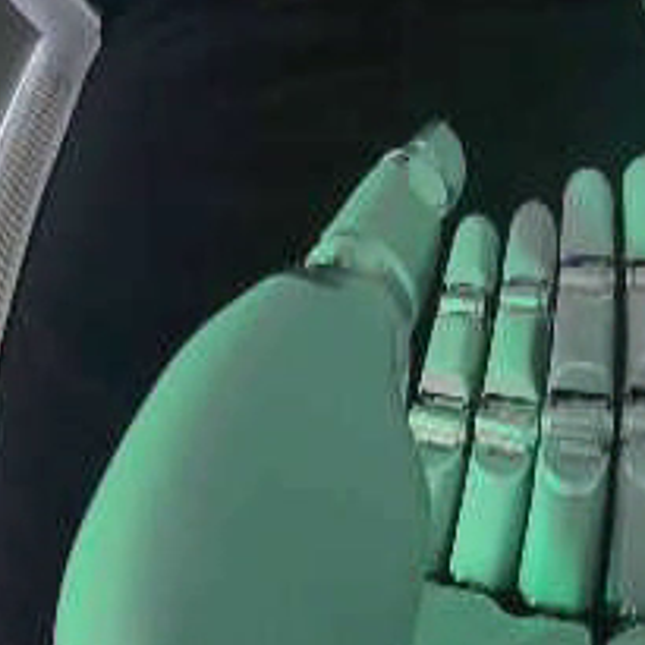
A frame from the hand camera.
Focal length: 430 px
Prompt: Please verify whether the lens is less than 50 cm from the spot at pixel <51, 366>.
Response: No

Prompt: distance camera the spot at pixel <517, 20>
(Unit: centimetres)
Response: 60

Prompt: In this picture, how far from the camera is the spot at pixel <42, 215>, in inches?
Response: 49

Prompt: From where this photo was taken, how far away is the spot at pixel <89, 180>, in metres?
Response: 1.12

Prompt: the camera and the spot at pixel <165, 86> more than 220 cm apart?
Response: No

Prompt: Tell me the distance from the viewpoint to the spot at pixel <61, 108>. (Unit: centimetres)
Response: 132

